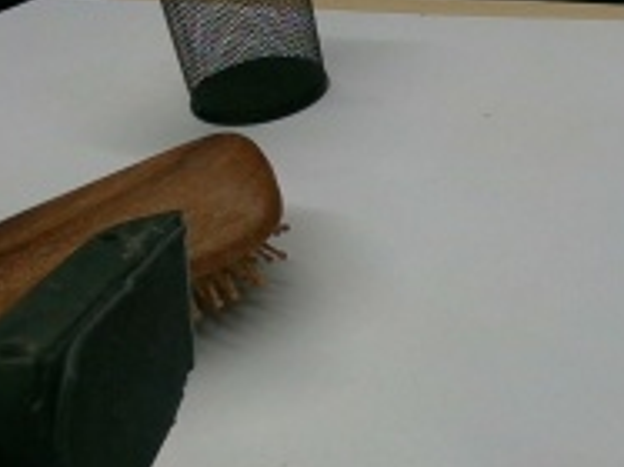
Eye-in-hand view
Please report the distance between the lens and point column 328, row 418. Measure in cm. Leave out the unit. 22.8
How far does the camera sit from point column 482, row 278, in cm? Leave out the unit. 26.7
i need the depth for point column 485, row 5
Measure in cm. Leave out the unit. 56.5
Give an estimate of the distance between point column 485, row 5 and point column 322, row 201. Measure in cm. Leave out the unit. 31.9
Estimate how far from the lens point column 15, row 231 is. Measure in cm. Leave out the unit. 27.1
How far from point column 482, row 278 is point column 315, row 455, in cm? Leave out the unit. 9.3
Quick sanity check: point column 315, row 455 more than 40 cm out from the camera? Write 1 for yes and 0 for no. 0
Point column 322, row 201: how much farther than point column 288, row 358, in cm? Leave out the unit. 7.7
